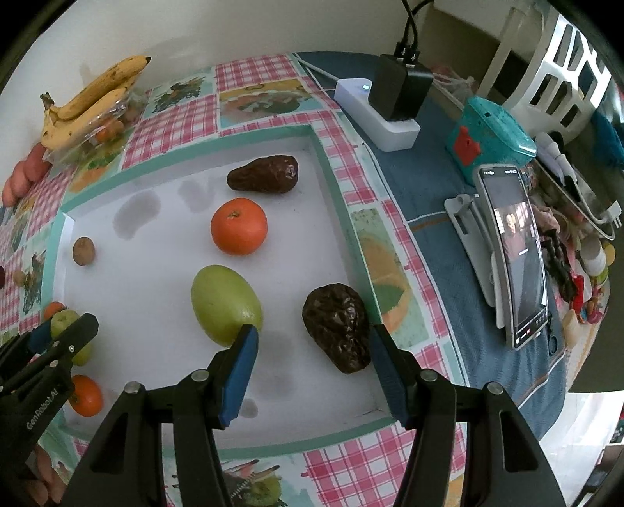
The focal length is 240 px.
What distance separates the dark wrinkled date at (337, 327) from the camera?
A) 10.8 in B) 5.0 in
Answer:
B
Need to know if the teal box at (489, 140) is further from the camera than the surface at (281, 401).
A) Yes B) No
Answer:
A
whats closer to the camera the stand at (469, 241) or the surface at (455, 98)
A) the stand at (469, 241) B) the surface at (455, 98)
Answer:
A
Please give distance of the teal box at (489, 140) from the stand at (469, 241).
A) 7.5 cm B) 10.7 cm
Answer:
B
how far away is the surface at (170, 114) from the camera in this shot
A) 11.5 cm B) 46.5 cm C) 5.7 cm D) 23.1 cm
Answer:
D
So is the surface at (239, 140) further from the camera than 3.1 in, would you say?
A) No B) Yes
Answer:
B
